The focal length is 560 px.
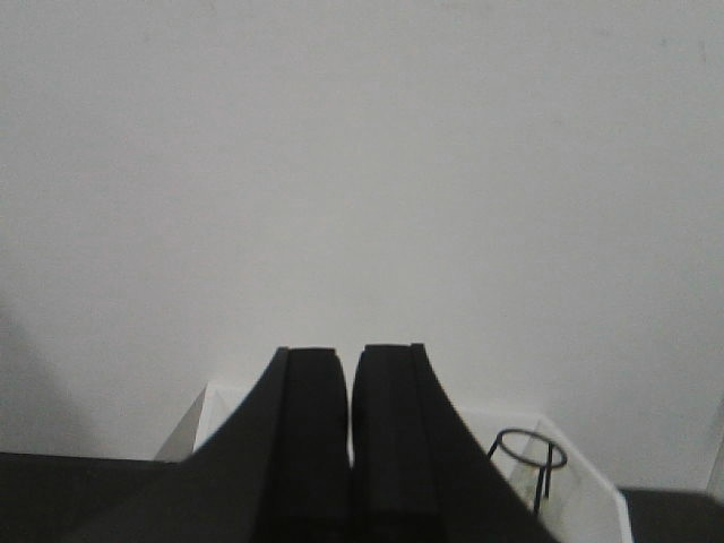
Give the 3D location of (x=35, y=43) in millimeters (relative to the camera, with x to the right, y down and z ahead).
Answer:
(-333, -215, 597)

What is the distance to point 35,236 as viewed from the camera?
2.110ft

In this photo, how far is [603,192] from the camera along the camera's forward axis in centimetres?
75.0

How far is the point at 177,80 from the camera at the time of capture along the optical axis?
2.067 feet

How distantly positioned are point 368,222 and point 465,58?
229mm

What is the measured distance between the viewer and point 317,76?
2.144ft

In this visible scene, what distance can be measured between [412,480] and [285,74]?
621 millimetres

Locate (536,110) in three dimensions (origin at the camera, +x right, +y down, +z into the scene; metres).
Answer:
(0.234, -0.171, 0.709)

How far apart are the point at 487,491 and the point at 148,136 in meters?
0.635

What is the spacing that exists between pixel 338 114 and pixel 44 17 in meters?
0.327

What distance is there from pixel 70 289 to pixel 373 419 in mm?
663

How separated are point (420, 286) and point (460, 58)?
0.289m

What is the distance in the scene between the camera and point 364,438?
8.7 cm

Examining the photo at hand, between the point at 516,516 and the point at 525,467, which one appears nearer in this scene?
the point at 516,516

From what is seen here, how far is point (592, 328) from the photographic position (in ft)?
2.607

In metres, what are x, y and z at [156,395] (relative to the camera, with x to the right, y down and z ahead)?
(-0.244, 0.187, 0.709)

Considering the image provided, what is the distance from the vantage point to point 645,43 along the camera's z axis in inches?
28.13

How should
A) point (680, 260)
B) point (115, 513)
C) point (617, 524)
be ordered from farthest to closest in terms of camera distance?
1. point (680, 260)
2. point (617, 524)
3. point (115, 513)

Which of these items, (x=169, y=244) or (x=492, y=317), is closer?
(x=169, y=244)

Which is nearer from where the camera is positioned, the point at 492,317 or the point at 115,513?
the point at 115,513

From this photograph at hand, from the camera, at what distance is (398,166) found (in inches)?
27.34

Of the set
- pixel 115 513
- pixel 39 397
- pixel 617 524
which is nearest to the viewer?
pixel 115 513

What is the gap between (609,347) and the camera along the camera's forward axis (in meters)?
0.807
